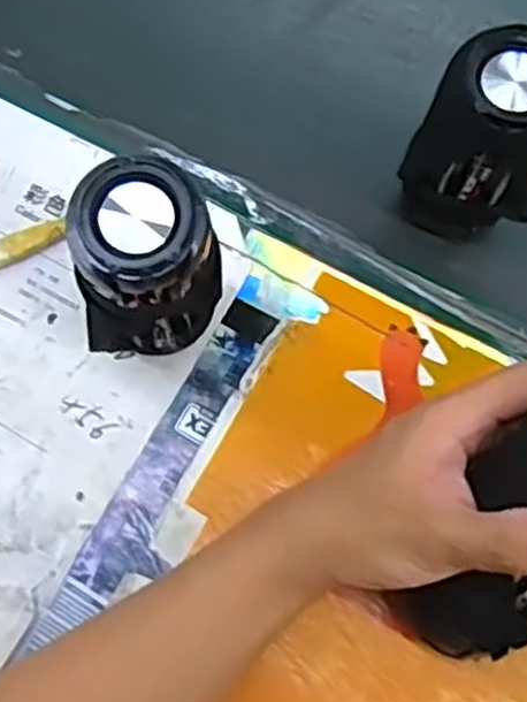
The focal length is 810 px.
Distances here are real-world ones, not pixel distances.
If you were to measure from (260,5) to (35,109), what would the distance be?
18.7 centimetres

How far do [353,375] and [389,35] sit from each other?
275mm

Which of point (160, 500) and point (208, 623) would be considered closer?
point (208, 623)

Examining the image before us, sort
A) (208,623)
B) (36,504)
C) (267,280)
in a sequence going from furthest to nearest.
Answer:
(267,280) > (36,504) > (208,623)

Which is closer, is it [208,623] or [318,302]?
[208,623]

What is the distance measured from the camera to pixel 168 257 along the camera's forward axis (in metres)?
0.344

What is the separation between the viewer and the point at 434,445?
0.363 metres

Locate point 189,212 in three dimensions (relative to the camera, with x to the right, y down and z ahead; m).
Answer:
(-0.033, -0.061, 0.349)

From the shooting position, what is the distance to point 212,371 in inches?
18.96

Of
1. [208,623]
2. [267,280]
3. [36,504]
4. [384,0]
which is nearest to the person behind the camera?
[208,623]

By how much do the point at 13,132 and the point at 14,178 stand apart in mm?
33

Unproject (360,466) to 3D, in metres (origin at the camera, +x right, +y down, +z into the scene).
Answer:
(0.043, 0.051, 0.378)

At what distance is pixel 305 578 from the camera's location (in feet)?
1.243

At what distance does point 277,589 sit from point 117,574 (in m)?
0.108

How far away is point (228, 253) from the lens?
0.505 m

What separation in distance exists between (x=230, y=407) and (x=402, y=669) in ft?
0.521

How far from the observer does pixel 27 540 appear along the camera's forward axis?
44.5cm

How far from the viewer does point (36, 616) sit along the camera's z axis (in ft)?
1.418

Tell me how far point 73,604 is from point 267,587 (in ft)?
0.400

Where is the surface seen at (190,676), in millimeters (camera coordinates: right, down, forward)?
(-34, 142, 375)

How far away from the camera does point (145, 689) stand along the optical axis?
36.7cm

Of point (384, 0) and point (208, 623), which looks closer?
point (208, 623)

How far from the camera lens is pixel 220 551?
0.392 metres
